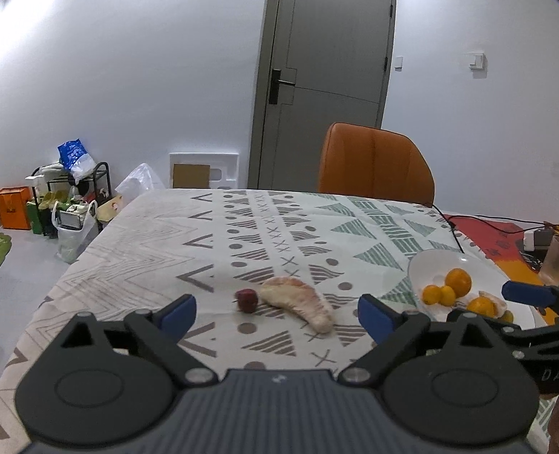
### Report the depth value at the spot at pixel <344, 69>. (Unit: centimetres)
151.5 cm.

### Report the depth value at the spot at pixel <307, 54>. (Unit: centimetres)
144.3 cm.

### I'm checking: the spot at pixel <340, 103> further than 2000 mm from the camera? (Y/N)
N.

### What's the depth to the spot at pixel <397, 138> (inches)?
34.7 in.

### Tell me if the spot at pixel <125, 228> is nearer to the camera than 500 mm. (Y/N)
Y.

